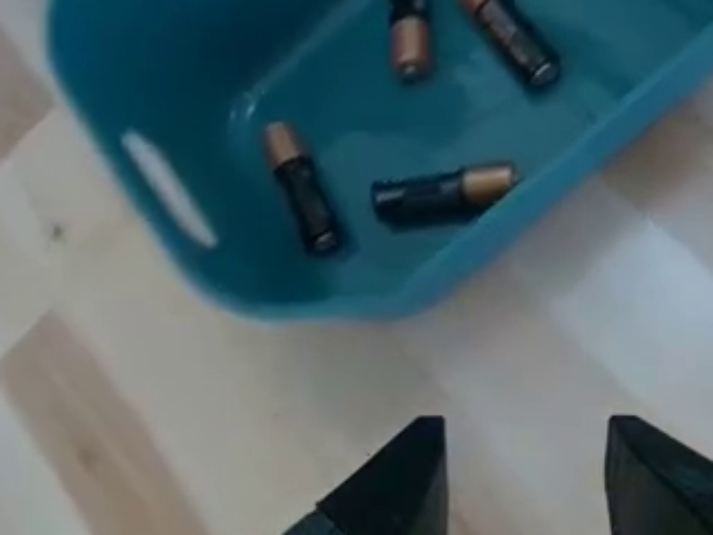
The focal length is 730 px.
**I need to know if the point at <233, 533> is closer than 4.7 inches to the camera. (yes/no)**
no

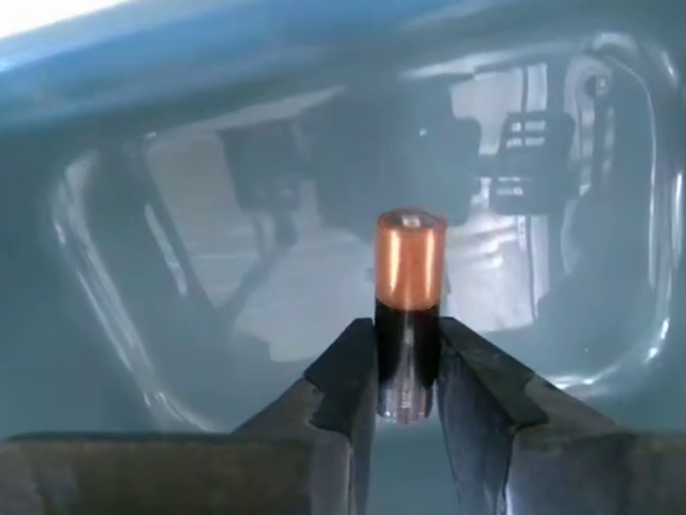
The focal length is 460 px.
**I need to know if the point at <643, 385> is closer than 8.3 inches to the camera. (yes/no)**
yes

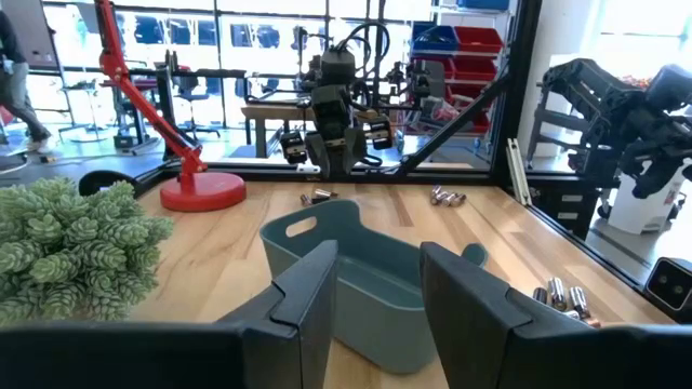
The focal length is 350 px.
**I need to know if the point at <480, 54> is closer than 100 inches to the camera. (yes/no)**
no

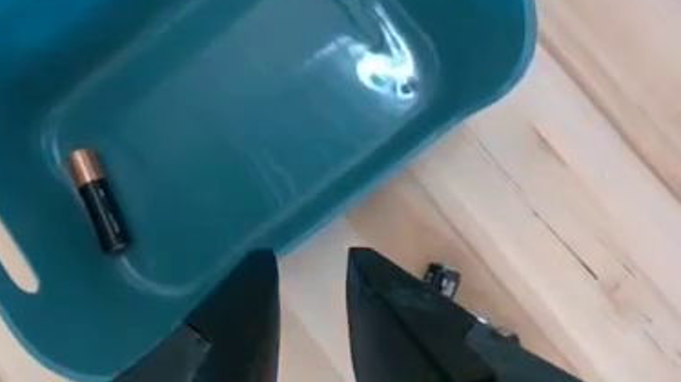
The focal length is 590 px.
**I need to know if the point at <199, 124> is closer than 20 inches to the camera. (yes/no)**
yes

